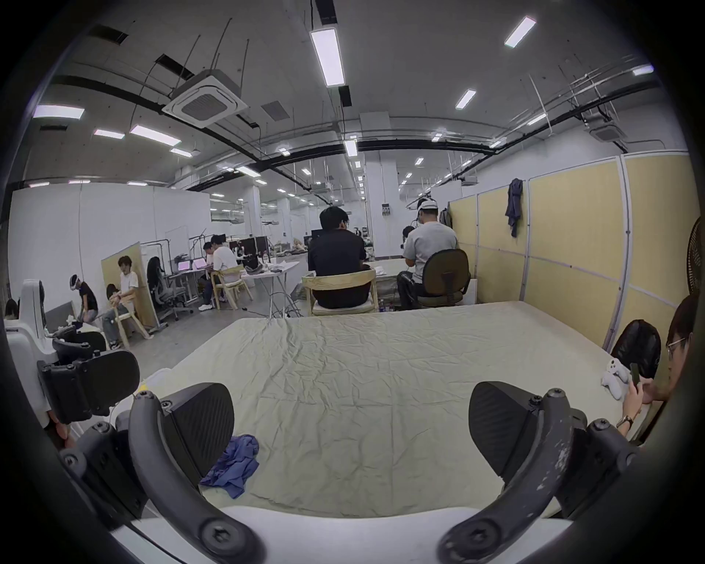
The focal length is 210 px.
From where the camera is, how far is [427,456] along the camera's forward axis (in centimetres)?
35.4

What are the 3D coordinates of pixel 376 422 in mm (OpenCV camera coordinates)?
(66, 384, 485)

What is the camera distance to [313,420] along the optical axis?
1.669 feet

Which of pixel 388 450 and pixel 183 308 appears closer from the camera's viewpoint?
pixel 388 450

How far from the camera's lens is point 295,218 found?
24.900ft

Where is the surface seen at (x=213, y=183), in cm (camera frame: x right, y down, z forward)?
(-507.5, -358.8, 591.7)

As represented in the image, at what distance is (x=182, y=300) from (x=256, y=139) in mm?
6114

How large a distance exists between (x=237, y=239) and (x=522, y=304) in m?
7.21

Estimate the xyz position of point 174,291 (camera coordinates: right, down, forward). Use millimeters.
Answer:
(-3133, 156, 2796)

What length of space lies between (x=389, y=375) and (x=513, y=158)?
813.7 cm

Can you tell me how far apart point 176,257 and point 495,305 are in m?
5.32

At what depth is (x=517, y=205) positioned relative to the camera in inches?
54.67

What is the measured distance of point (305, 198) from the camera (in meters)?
7.49

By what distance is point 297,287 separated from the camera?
7.431 feet

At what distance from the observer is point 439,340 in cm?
86.1

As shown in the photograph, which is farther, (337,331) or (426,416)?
(337,331)

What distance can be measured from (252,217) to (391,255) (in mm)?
5285

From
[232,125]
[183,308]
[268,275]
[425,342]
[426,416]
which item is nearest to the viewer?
[426,416]

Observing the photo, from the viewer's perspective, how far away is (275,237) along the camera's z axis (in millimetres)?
7438

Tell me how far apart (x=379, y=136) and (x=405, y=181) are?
6.880 ft

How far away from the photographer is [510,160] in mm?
5057

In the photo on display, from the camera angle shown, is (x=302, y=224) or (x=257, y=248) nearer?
(x=257, y=248)

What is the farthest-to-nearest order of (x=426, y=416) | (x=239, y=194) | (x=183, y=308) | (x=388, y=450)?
1. (x=239, y=194)
2. (x=183, y=308)
3. (x=426, y=416)
4. (x=388, y=450)
